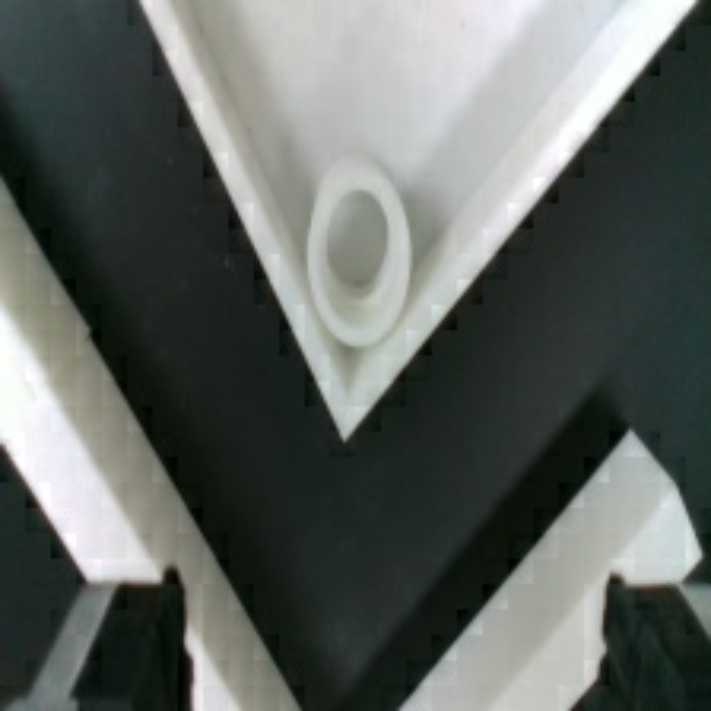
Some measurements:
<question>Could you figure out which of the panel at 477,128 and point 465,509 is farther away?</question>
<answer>point 465,509</answer>
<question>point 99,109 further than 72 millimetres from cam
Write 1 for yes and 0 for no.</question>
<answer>1</answer>
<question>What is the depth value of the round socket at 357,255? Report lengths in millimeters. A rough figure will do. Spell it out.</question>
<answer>one hundred eighty-four millimetres</answer>
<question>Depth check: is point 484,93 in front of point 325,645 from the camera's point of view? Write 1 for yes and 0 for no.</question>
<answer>1</answer>
